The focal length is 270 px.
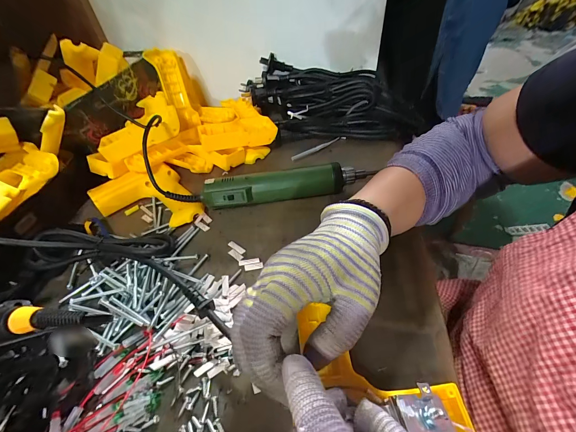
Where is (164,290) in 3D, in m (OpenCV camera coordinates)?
(-0.129, 0.078, 0.288)

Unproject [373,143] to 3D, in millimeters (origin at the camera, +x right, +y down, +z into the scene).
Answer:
(143, -121, 460)

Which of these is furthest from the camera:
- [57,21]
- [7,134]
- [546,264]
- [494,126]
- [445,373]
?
[57,21]

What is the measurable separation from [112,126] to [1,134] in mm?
126

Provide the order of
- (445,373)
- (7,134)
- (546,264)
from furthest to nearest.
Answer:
(7,134) → (445,373) → (546,264)

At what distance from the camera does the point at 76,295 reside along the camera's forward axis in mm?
293

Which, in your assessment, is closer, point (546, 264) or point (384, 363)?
point (546, 264)

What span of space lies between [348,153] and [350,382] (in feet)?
1.134

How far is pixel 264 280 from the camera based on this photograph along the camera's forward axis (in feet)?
0.595

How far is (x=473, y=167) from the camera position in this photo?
0.293 meters

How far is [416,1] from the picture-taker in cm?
55.8

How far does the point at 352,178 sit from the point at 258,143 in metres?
0.161

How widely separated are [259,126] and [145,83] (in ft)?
0.800

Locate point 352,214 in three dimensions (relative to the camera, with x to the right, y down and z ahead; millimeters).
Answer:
(53, -2, 226)

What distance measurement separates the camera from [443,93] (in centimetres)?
83.0

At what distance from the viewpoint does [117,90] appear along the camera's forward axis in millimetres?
422

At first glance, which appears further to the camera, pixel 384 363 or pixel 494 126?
pixel 494 126

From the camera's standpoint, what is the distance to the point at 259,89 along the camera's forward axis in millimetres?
479

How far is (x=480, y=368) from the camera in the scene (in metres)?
0.229

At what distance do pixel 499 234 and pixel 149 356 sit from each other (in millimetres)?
1494

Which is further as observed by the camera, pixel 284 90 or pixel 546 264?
pixel 284 90

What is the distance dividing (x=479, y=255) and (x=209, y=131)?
1.200m

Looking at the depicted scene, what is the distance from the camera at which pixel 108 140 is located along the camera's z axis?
39.7cm
